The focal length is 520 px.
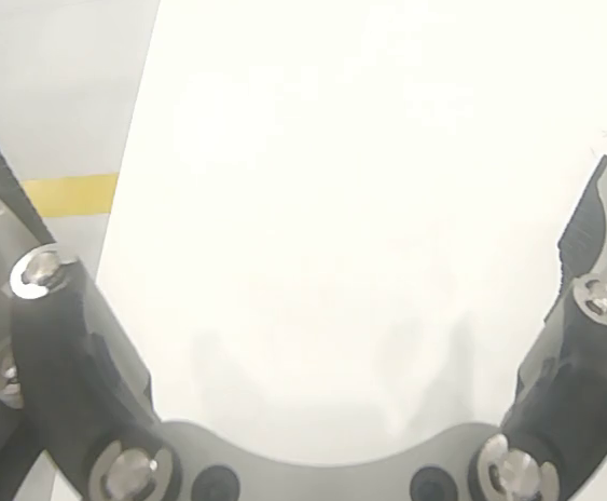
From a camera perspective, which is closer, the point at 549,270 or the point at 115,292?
the point at 549,270

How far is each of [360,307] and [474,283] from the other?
0.059 metres

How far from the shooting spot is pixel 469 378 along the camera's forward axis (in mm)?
252

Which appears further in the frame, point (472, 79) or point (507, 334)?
point (472, 79)

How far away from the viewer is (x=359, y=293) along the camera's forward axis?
0.277 meters

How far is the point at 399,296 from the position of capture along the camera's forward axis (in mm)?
273

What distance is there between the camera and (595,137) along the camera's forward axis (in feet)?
0.915

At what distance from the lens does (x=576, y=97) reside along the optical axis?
0.290 metres

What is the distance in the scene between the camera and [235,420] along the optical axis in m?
0.269

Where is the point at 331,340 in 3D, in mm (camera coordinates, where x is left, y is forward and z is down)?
(-14, 272, 44)

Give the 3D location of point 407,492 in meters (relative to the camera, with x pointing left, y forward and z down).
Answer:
(-0.013, 0.069, 0.029)

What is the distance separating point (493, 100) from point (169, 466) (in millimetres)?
291

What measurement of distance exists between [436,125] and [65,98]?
1283 millimetres

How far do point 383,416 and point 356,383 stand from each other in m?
0.019

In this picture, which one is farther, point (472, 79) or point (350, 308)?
point (472, 79)

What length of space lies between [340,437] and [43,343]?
19.3 centimetres

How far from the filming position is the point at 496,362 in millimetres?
252

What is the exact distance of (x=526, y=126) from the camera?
11.43 inches

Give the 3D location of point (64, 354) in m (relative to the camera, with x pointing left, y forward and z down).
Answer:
(0.036, 0.084, 0.015)

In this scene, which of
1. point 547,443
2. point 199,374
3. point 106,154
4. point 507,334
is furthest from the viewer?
point 106,154

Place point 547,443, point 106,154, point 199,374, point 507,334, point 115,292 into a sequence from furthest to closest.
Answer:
point 106,154
point 115,292
point 199,374
point 507,334
point 547,443

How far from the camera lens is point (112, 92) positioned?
129.7cm

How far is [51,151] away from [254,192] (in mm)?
1140
